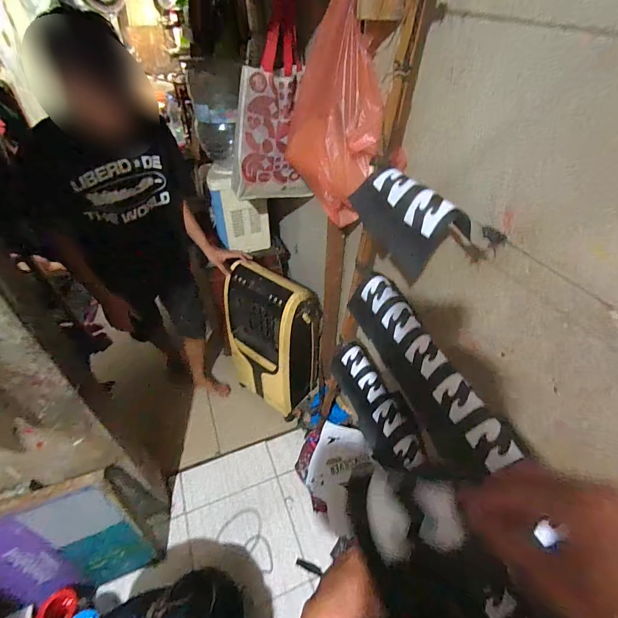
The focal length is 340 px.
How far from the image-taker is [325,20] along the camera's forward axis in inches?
30.86

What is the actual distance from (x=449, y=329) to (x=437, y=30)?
0.578m

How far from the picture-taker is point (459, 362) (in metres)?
0.772

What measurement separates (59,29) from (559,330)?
1167 millimetres

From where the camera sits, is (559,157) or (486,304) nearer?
(559,157)

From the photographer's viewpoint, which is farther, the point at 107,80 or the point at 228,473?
the point at 228,473

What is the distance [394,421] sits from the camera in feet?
2.994

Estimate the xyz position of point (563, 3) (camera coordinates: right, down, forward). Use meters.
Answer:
(0.325, -0.391, 0.440)

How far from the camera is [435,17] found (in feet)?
2.017

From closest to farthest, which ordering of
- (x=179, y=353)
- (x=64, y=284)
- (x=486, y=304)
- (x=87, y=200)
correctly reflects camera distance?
(x=486, y=304)
(x=87, y=200)
(x=179, y=353)
(x=64, y=284)

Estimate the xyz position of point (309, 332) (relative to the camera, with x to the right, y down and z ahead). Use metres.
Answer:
(0.004, 0.102, 1.522)

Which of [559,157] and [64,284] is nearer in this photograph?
[559,157]

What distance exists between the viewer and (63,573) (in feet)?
3.904

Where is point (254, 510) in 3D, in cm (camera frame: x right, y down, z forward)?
(-23.6, 87.1, 148.8)

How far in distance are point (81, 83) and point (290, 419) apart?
1540 millimetres

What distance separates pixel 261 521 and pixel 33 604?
792mm

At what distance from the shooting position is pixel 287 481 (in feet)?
5.083

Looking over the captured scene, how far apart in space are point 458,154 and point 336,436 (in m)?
1.184

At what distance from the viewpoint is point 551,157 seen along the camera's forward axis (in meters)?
0.495

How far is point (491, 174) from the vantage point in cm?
58.6

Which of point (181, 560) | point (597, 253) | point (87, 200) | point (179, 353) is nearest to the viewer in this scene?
point (597, 253)

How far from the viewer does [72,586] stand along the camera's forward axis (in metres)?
1.195

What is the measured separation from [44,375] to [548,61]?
3.714 ft
